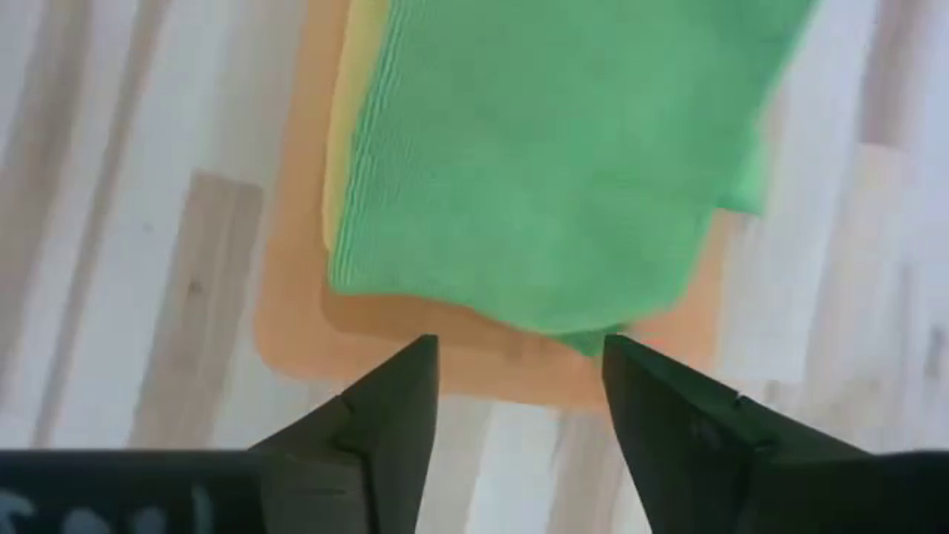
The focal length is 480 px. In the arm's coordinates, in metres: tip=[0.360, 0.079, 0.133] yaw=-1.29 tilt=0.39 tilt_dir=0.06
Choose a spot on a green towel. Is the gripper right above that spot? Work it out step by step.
Green towel: at (555, 140)
Going straight down, the gripper lands at: (479, 316)
Gap right in the picture ≈ 0.026 m
Gap up in the picture ≈ 0.069 m
Picture right, in the arm's axes = (cos(yaw), sin(yaw)) = (cos(-1.29), sin(-1.29)) = (0.277, -0.961)
Picture up, in the arm's axes = (-sin(yaw), cos(yaw)) = (0.961, 0.277)
Move = gap right × picture right + gap up × picture up = 0.026 × (0.277, -0.961) + 0.069 × (0.961, 0.277) = (0.074, -0.006) m
Goal = tip + move = (0.360, 0.079) + (0.074, -0.006) = (0.434, 0.073) m
Distance to move = √(0.074² + (-0.006)²) = 0.074 m
Lined up (within 0.02 m)? 0.074 ≥ 0.02, so no
